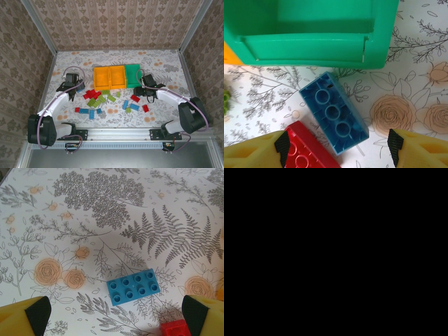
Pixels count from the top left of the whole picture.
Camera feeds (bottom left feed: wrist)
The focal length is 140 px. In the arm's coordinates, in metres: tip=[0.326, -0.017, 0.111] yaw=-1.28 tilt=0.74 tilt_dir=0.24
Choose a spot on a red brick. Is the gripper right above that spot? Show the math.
Red brick: at (175, 329)
Going straight down, the gripper lands at: (113, 297)
Offset right in the picture ≈ 0.074 m
Offset up in the picture ≈ -0.037 m
Picture right, in the arm's axes = (cos(yaw), sin(yaw)) = (cos(-1.28), sin(-1.28)) = (0.287, -0.958)
Picture up, in the arm's axes = (-sin(yaw), cos(yaw)) = (0.958, 0.287)
Move = offset right × picture right + offset up × picture up = 0.074 × (0.287, -0.958) + (-0.037) × (0.958, 0.287) = (-0.014, -0.082) m
Target = tip + move = (0.326, -0.017) + (-0.014, -0.082) = (0.312, -0.099) m
Distance to move = √((-0.014)² + (-0.082)²) = 0.083 m
Lined up (within 0.02 m)? 0.083 ≥ 0.02, so no
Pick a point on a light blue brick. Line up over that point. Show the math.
Light blue brick: at (133, 287)
Going straight down, the gripper lands at: (113, 297)
Offset right in the picture ≈ 0.026 m
Offset up in the picture ≈ 0.013 m
Picture right, in the arm's axes = (cos(yaw), sin(yaw)) = (cos(-1.28), sin(-1.28)) = (0.287, -0.958)
Picture up, in the arm's axes = (-sin(yaw), cos(yaw)) = (0.958, 0.287)
Move = offset right × picture right + offset up × picture up = 0.026 × (0.287, -0.958) + 0.013 × (0.958, 0.287) = (0.020, -0.021) m
Target = tip + move = (0.326, -0.017) + (0.020, -0.021) = (0.346, -0.038) m
Distance to move = √(0.020² + (-0.021)²) = 0.029 m
Lined up before the move (within 0.02 m)? 0.029 ≥ 0.02, so no
